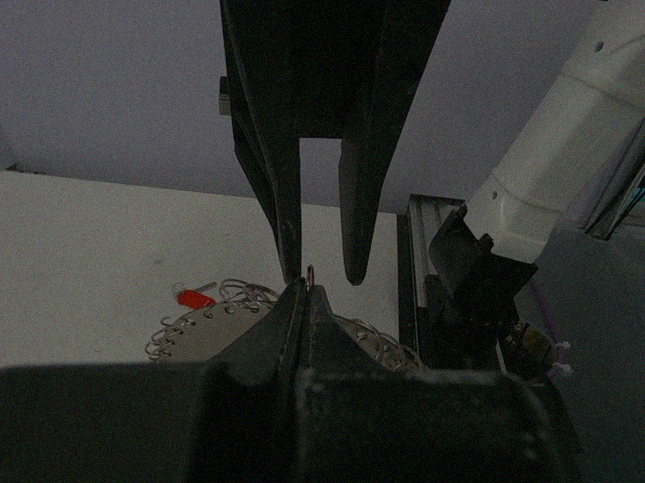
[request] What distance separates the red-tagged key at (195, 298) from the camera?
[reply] 46.9 cm
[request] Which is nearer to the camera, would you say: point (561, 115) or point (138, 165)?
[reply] point (561, 115)
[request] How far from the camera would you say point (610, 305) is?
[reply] 49.6 cm
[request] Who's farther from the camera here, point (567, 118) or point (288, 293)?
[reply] point (567, 118)
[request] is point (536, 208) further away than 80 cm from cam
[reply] no
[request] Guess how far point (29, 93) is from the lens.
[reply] 65.6 cm
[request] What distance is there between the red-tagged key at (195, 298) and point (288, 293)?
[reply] 36.9 cm
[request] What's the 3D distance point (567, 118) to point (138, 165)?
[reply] 66.7 cm
